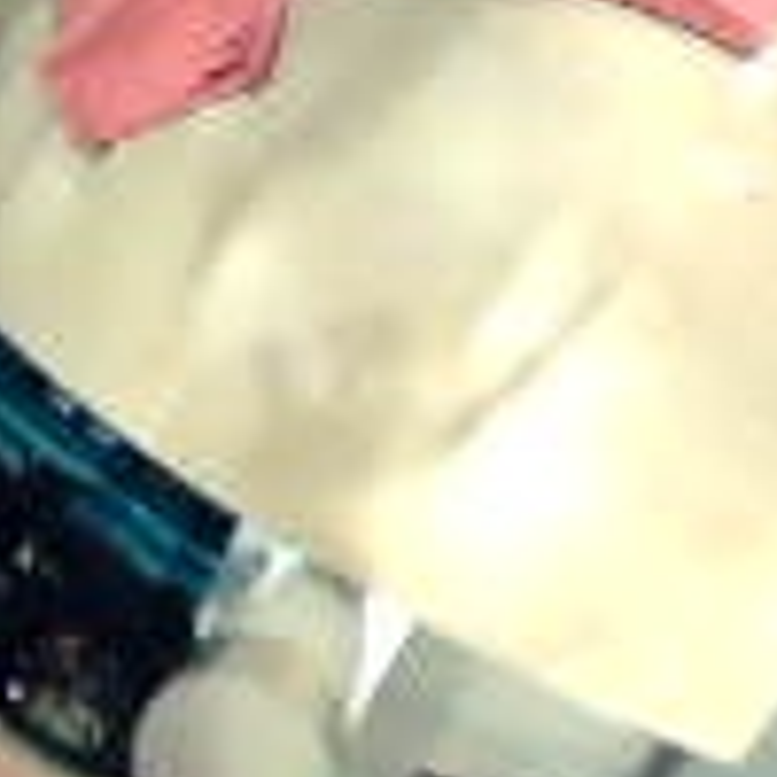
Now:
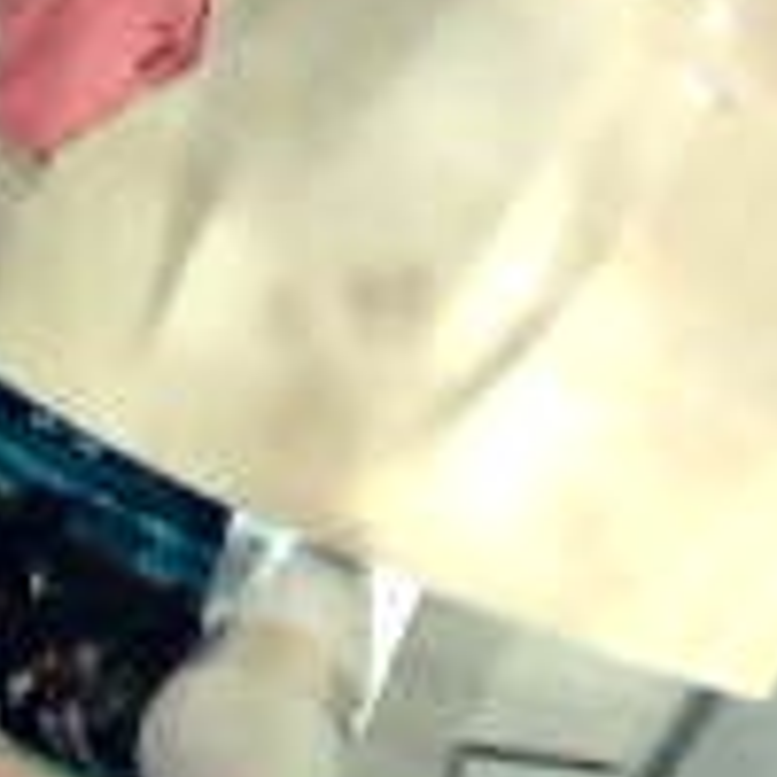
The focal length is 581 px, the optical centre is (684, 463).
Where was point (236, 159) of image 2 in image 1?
[289, 184]
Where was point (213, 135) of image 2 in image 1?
[270, 158]
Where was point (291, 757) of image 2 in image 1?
[281, 770]
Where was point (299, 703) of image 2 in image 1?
[291, 717]
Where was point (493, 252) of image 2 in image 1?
[523, 310]
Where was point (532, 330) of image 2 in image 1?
[551, 387]
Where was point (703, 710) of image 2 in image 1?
[664, 768]
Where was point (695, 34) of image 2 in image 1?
[736, 126]
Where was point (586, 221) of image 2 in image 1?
[614, 291]
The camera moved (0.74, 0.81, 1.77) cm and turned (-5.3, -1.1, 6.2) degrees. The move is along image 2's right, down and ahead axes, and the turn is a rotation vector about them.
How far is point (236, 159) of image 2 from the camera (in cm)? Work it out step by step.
Same point in image 1: (289, 184)
Lens distortion: too large to triangulate
Estimated depth ≈ 24.8 cm
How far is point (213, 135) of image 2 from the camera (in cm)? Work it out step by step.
Same point in image 1: (270, 158)
Lens distortion: too large to triangulate
Estimated depth ≈ 23.9 cm
